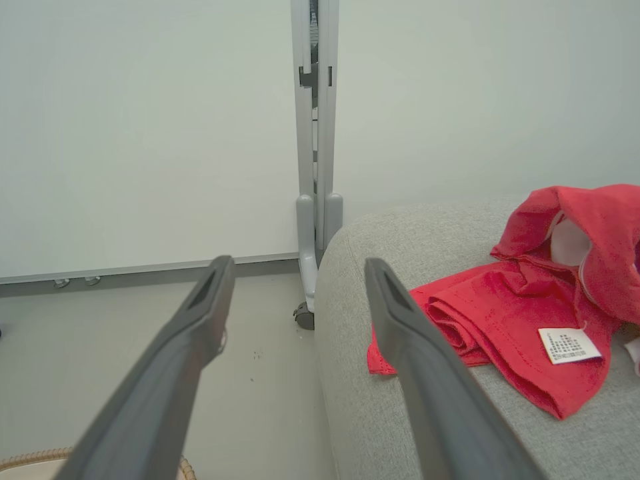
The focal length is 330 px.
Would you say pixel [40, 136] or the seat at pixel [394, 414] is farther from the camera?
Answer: pixel [40, 136]
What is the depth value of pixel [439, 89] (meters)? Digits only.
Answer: 0.678
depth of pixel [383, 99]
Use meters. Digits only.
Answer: 0.670
